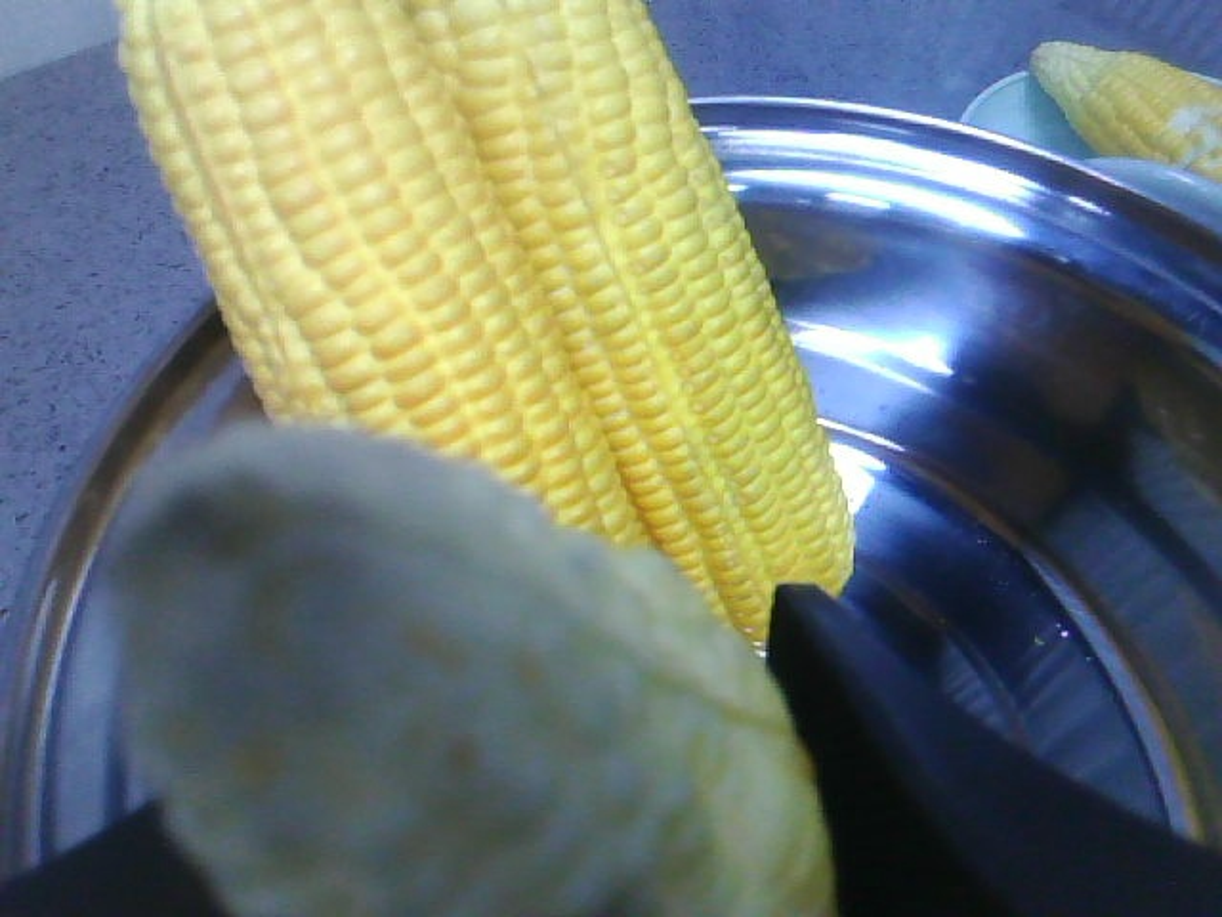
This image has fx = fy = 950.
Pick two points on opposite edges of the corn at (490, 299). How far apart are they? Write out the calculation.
True size ≈ 9.0 cm
Opposite edges: (261, 398), (732, 197)
Size in the image = √((732 - 261)² + (398 - 197)²) = 512 px
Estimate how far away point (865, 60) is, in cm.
48.5
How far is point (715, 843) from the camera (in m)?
0.073
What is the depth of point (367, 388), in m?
0.139
